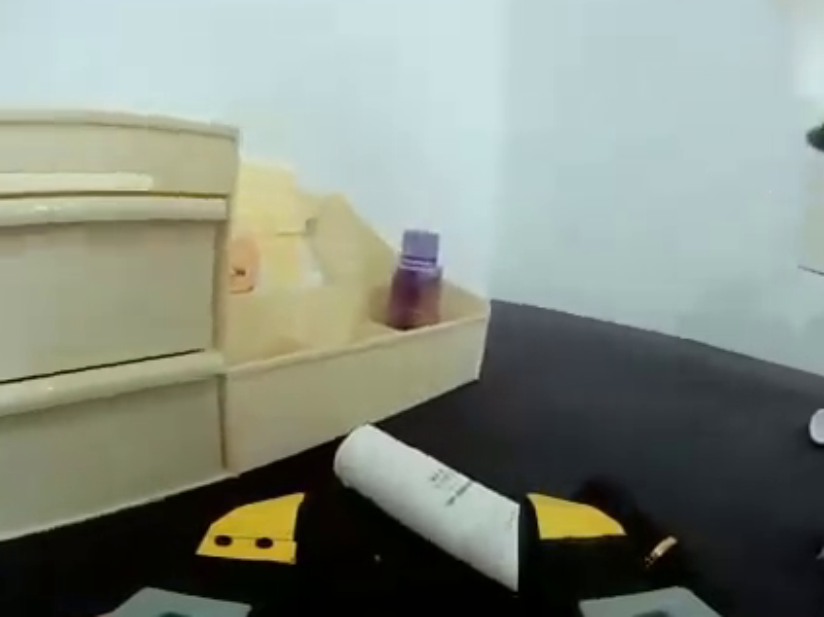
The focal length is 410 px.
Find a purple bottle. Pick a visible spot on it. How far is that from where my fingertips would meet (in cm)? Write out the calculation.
Where the fingertips would meet: at (395, 474), depth ≈ 12.4 cm
Purple bottle: at (417, 277), depth ≈ 29.2 cm
Forward = object depth - fingertip depth = 29.2 - 12.4 = 16.8 cm
Right of the fingertips ≈ 1.2 cm
Down from the fingertips ≈ -7.8 cm
Straight-line distance = √(forward² + right² + down²) = √(16.8² + 1.2² + (-7.8)²) = 18.6 cm
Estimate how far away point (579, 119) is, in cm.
58.8
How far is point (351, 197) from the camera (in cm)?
46.5
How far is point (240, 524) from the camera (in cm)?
8.5
